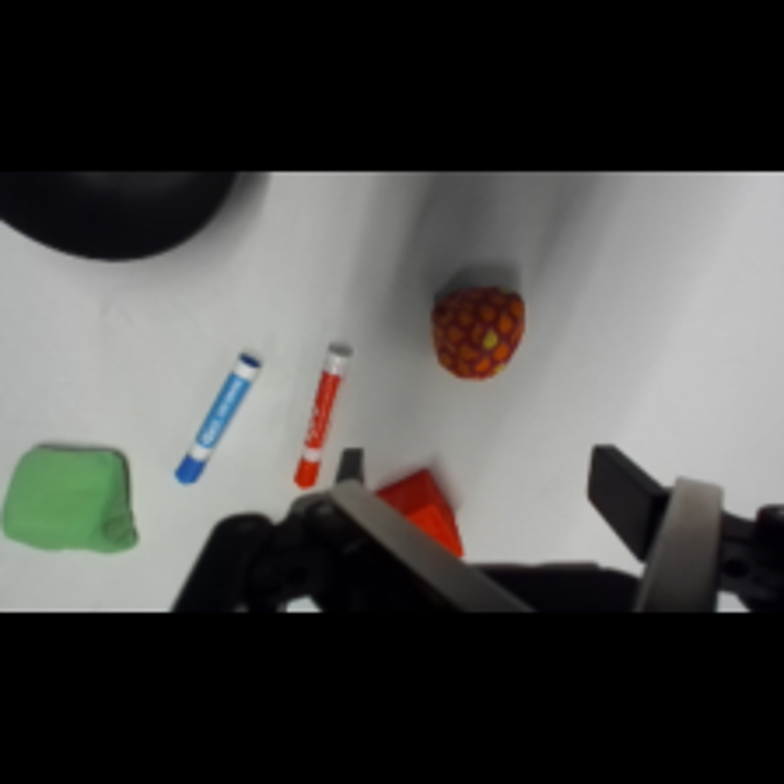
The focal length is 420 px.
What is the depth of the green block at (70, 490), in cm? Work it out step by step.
Physical size ~ 8.0 cm
Endpoints: (70, 446), (70, 547)
Size in pixels = 547 - 446 = 101 px
Depth = focal length * physical size / size in pixels = 420 * 8.0 / 101 = 33.3 cm
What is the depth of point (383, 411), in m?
0.342
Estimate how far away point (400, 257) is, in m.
0.302
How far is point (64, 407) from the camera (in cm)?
33.6
